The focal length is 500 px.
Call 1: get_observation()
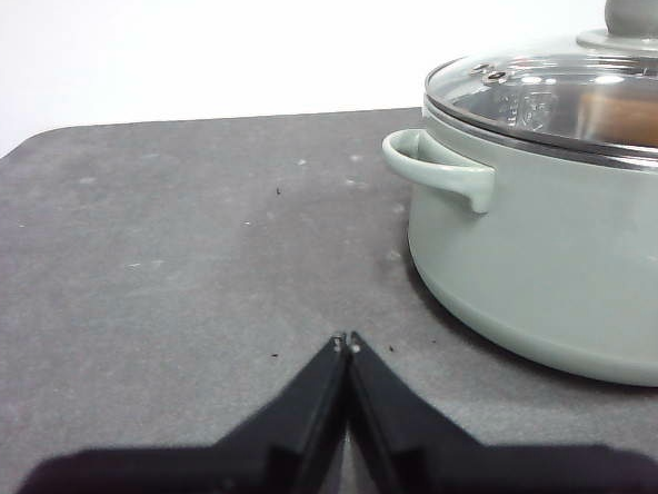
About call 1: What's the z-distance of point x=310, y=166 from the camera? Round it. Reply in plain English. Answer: About 0.59 meters.
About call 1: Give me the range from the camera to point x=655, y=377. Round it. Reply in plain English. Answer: About 0.25 meters from the camera.
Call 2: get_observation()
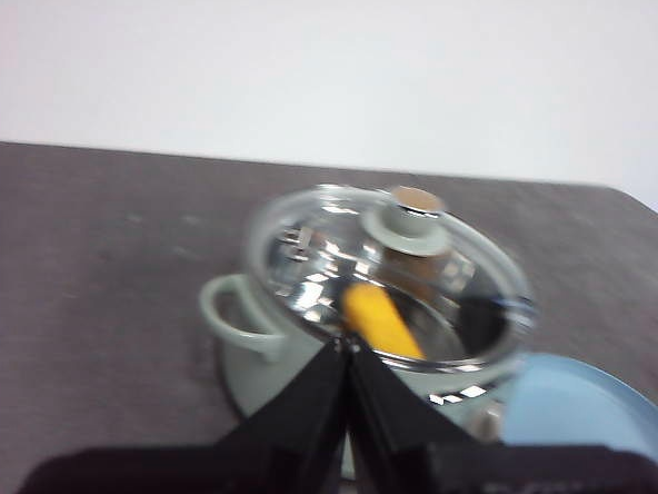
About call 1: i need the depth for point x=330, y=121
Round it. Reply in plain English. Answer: I'd say 0.73 meters.
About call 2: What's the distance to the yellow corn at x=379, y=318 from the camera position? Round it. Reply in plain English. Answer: 0.43 meters or so.
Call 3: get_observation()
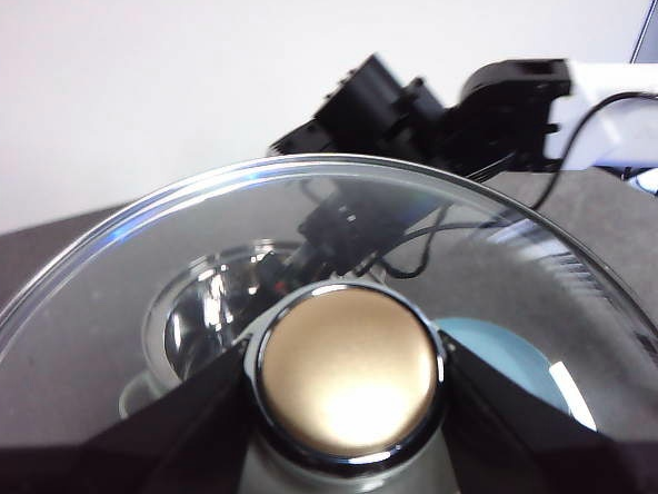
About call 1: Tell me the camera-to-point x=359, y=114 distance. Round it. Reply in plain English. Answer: 0.75 meters, roughly.
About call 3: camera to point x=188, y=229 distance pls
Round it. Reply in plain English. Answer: Roughly 0.19 meters from the viewpoint.
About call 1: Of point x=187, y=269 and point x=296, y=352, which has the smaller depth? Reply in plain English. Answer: Point x=296, y=352 is in front.
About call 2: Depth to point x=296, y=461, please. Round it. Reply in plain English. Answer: About 0.07 meters from the camera.
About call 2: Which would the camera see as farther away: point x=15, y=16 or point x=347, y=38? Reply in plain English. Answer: Point x=347, y=38 is deeper.
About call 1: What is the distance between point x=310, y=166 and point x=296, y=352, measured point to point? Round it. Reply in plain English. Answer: Best guess: 0.31 meters.
